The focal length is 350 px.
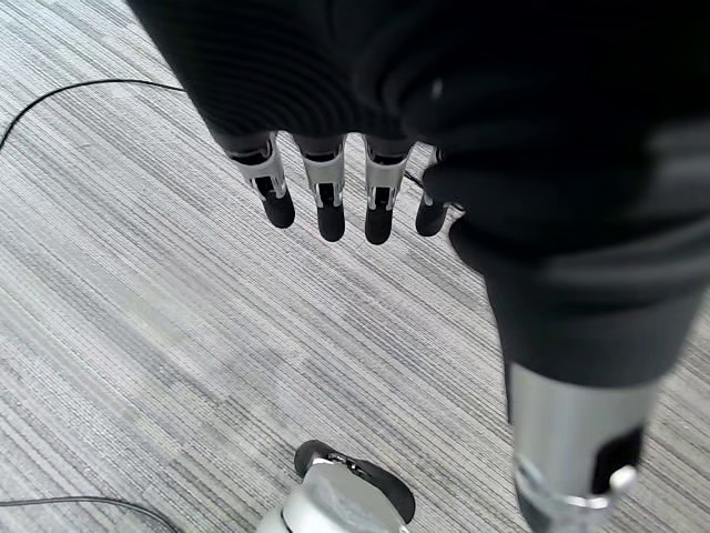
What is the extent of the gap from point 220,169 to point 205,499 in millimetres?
527

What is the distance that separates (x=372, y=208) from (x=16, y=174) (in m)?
0.73

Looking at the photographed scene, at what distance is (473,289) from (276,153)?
1.776 ft

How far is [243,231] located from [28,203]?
1.142ft

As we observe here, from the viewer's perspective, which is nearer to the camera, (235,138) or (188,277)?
(235,138)

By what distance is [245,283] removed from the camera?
56.3cm

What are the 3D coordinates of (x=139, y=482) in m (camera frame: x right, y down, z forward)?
(-0.291, 0.256, 0.455)

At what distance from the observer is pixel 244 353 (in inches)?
20.78

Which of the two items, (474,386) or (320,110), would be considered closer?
(320,110)

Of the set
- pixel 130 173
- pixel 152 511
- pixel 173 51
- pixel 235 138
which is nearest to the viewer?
pixel 173 51

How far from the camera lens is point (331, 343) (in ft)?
1.81

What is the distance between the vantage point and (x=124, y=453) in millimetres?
462

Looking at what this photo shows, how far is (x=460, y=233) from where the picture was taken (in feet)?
0.21

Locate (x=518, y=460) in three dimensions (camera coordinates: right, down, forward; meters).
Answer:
(0.065, 0.072, 0.144)

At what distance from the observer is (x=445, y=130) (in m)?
0.05

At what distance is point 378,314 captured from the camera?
0.58 m

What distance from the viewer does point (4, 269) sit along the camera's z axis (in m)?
0.52

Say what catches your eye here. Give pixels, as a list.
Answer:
- grey striped carpet (133, 311)
